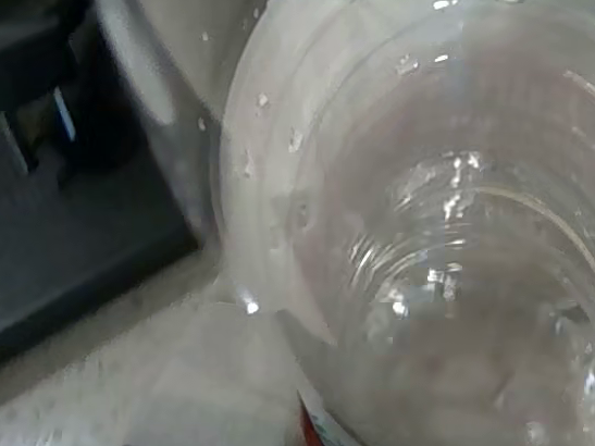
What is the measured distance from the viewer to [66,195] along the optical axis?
0.719 feet

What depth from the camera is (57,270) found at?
21.0 cm

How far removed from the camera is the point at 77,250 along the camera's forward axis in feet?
0.694

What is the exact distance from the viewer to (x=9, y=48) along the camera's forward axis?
20.5cm

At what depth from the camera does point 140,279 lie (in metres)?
0.209

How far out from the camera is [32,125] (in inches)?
8.95

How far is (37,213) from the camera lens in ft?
0.715

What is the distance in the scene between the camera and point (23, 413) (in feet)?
0.654
